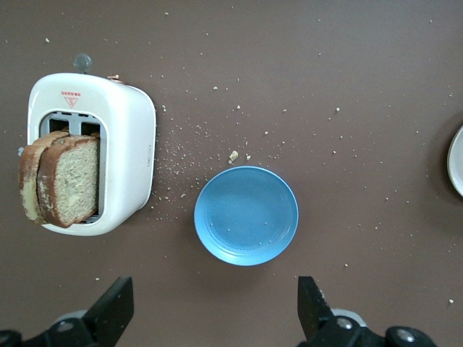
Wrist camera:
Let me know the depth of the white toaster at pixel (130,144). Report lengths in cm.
Close to 39.9 cm.

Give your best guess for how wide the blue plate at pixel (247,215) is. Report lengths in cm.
Close to 19.9 cm.

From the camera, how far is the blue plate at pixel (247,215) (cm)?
55.3 cm from the camera.

